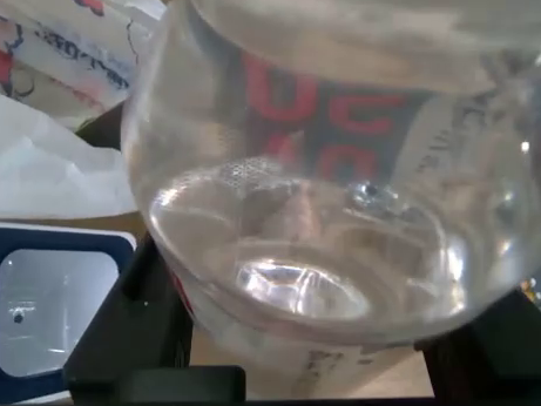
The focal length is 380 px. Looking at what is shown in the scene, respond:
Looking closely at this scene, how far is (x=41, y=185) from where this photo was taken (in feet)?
0.688

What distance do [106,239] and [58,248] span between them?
3.0 centimetres

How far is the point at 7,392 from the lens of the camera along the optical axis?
0.590ft

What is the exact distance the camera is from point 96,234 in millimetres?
241

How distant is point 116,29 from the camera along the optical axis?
1.170ft

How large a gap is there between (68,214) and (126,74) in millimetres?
202

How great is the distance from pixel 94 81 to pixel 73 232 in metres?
0.181

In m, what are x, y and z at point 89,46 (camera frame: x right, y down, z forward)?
(-0.162, -0.141, 0.340)

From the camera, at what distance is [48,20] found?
0.308 metres

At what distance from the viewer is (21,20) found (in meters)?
0.294

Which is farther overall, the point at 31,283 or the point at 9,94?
the point at 9,94

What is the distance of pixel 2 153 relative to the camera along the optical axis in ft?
0.632

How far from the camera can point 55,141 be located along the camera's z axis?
22.3 cm

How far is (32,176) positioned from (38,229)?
3.1 cm

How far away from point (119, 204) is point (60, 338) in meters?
0.087

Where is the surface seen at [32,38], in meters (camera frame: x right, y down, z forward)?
(-0.191, -0.132, 0.302)

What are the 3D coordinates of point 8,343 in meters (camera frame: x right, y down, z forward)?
(-0.132, 0.071, 0.190)

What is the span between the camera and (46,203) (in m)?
0.212
